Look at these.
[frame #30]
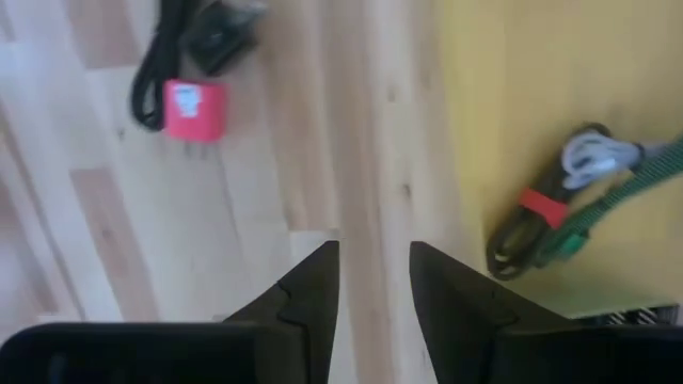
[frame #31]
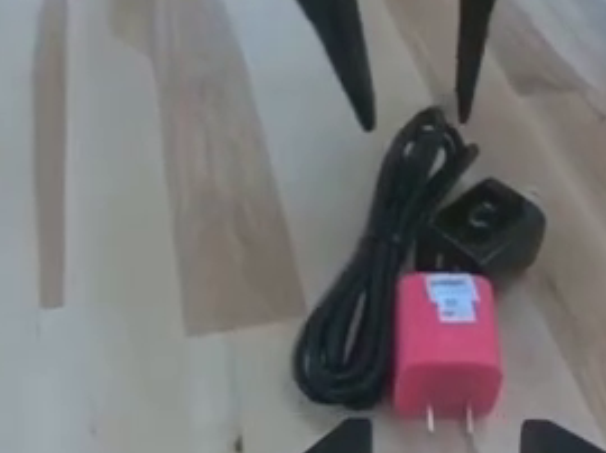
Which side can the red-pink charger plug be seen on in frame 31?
Right.

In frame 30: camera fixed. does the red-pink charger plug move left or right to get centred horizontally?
Right.

